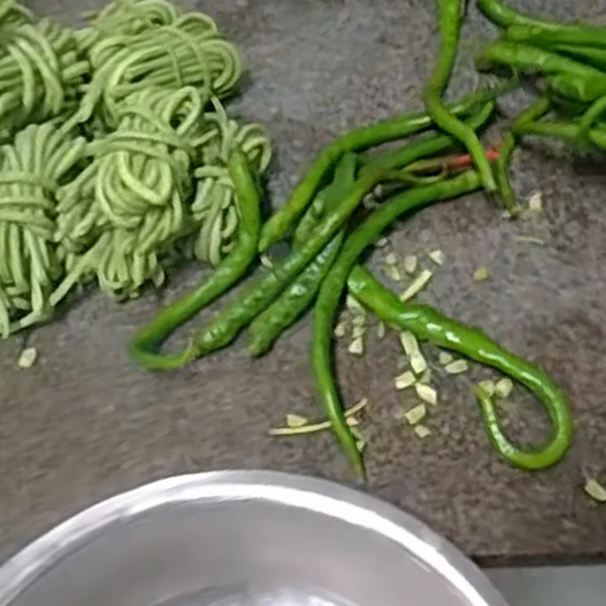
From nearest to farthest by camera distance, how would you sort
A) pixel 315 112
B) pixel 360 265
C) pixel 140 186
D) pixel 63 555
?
pixel 63 555 → pixel 140 186 → pixel 360 265 → pixel 315 112

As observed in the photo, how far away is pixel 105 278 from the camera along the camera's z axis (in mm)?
529

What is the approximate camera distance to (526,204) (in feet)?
1.874

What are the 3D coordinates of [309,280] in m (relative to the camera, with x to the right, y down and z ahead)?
(0.004, -0.014, 0.526)

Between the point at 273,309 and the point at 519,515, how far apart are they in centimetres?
19.5

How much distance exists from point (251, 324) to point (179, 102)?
0.144 m

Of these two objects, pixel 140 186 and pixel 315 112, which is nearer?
pixel 140 186

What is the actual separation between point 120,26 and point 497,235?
0.306m

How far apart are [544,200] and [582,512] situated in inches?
8.58

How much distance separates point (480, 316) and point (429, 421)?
3.19 inches

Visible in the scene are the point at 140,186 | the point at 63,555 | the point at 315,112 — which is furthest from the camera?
the point at 315,112

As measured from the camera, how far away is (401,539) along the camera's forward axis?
1.414 feet

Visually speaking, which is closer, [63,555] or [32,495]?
[63,555]

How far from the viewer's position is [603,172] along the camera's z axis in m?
0.581

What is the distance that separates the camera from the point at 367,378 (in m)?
0.519

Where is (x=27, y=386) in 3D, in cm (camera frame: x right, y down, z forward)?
(-17.6, 5.4, 52.6)

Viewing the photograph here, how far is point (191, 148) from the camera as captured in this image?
0.520m

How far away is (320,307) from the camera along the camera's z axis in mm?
515

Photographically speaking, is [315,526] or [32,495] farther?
[32,495]

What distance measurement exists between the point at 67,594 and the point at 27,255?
8.03 inches

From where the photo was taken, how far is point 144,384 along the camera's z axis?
0.526 m

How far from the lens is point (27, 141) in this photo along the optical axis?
20.17 inches

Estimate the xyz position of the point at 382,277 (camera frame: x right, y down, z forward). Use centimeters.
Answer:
(5.3, -1.7, 55.0)
